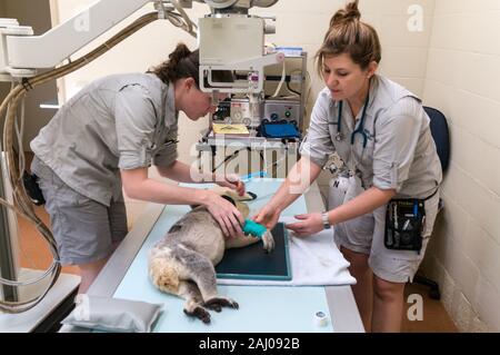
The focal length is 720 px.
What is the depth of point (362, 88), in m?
2.639
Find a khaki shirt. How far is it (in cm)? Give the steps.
Pixel: (110, 134)
Edge pixels: (51, 168), (173, 97)
Size in the image = sqrt((173 - 51)^2 + (168 - 97)^2) = 141 px
Actual size: about 53.2 cm
Distance = focal length * actual size / size in the image = 720 * 53.2 / 141 = 271.7 cm
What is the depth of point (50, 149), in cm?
272.5
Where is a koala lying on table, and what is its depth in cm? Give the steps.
Pixel: (198, 258)
Edge pixels: (177, 295), (236, 193)
Size in the image = sqrt((236 - 177)^2 + (295 - 193)^2) = 118 px
Actual size: about 38.6 cm
Distance = focal length * actual size / size in the image = 720 * 38.6 / 118 = 235.5 cm
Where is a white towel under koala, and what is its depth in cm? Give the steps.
Pixel: (309, 263)
Edge pixels: (217, 280), (343, 257)
Size in the image = sqrt((343 - 217)^2 + (280 - 257)^2) = 128 px
Actual size: about 45.3 cm
Distance = focal length * actual size / size in the image = 720 * 45.3 / 128 = 254.8 cm
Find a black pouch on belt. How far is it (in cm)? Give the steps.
Pixel: (405, 224)
Edge pixels: (401, 249), (408, 198)
Size in the image = sqrt((408 - 401)^2 + (249 - 198)^2) = 51 px
Actual size: about 20.1 cm
Distance = focal length * actual size / size in the image = 720 * 20.1 / 51 = 283.8 cm
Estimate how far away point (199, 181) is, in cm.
318.1
